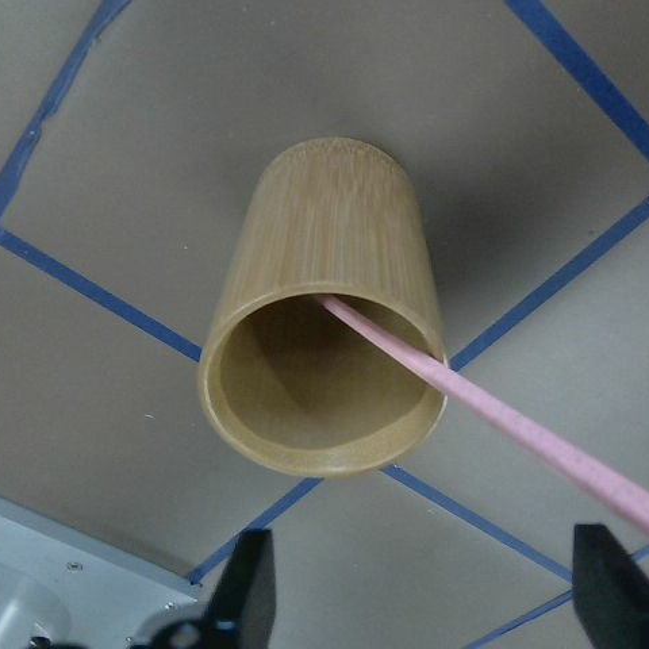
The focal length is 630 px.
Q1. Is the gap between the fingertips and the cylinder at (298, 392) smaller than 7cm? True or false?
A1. false

